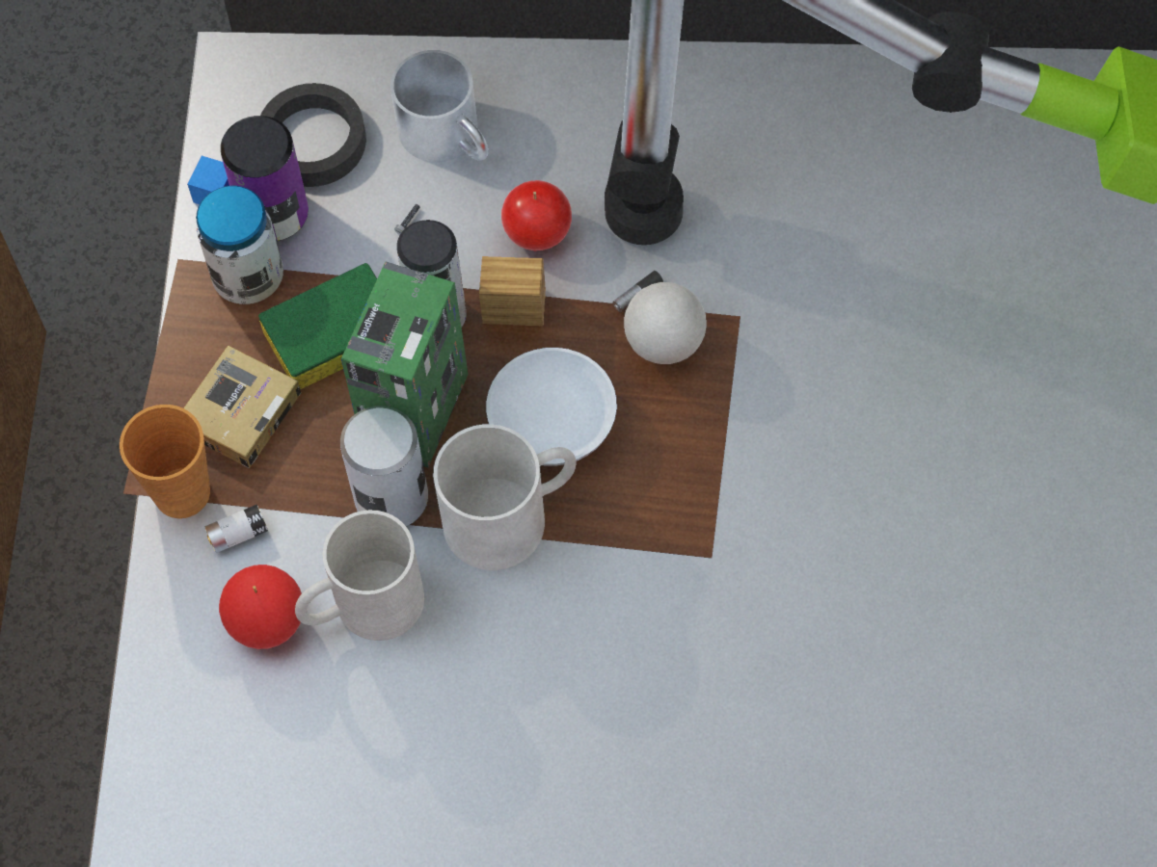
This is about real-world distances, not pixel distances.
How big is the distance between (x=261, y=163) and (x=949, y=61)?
632 millimetres

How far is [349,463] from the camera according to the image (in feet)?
7.031

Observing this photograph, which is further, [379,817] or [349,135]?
[349,135]

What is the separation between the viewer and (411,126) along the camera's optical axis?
7.767 ft

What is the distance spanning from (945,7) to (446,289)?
29.83 inches

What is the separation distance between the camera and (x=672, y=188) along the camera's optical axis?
92.60 inches

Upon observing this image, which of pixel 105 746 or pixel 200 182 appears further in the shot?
pixel 200 182

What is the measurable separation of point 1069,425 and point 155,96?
1.446 meters

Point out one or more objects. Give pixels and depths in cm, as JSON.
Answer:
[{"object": "mug", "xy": [436, 107], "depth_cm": 243.5}, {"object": "can", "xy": [267, 170], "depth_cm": 227.2}]

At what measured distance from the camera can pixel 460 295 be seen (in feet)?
7.489

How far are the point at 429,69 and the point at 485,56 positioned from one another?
8.3 centimetres

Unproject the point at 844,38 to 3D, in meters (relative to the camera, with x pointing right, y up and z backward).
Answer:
(0.282, 0.421, -2.687)

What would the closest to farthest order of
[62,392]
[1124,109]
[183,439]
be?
1. [1124,109]
2. [183,439]
3. [62,392]

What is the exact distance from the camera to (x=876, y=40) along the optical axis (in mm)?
2030

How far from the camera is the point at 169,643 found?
2204mm

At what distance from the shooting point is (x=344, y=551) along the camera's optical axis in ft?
7.150

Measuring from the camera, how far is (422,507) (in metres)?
2.239

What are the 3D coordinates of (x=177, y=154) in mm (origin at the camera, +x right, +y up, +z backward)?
(-508, 354, -3203)
